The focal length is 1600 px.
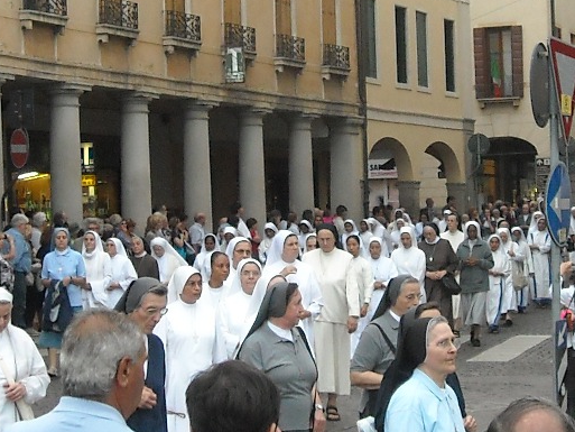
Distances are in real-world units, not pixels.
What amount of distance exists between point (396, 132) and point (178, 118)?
7629mm

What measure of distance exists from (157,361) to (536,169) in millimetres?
45297

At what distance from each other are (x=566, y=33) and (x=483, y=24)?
333cm

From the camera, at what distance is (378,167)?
4268 cm

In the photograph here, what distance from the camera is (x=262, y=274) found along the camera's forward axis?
661 inches

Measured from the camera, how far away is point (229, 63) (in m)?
33.6

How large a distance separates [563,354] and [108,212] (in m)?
20.8

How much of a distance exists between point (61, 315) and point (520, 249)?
36.1 ft

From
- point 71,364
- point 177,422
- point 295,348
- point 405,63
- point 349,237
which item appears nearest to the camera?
point 71,364

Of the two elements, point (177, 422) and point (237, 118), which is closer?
point (177, 422)

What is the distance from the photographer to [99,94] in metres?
32.1

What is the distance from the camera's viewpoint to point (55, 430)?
16.3 feet

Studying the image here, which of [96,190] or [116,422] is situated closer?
[116,422]

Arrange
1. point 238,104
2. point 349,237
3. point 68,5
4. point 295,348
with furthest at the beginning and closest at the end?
point 238,104 → point 68,5 → point 349,237 → point 295,348

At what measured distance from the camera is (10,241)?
21890 mm

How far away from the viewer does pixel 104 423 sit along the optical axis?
5.00 m

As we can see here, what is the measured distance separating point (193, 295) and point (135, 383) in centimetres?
698

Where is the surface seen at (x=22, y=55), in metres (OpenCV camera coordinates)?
(-4.53, -2.75, 27.74)

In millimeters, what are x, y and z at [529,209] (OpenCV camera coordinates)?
(6064, -170, 39870)

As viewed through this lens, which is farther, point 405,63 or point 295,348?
point 405,63

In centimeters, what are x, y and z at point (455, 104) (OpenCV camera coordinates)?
(484, -319, 4596)

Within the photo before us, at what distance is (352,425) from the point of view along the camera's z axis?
1591 centimetres

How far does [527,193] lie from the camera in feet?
184
